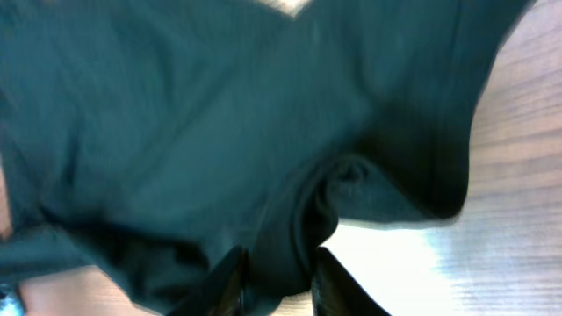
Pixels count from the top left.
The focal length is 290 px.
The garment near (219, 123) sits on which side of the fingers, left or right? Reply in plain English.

With respect to the fingers, the garment near (219, 123) is located on the left.

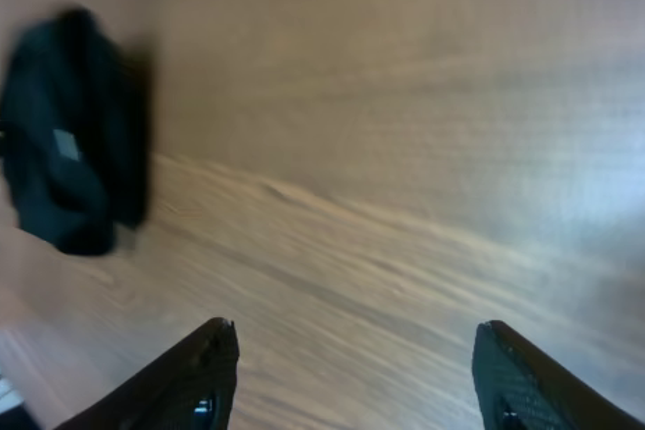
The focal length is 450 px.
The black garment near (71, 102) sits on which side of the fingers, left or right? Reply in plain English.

With respect to the fingers, the black garment near (71, 102) is located on the left.

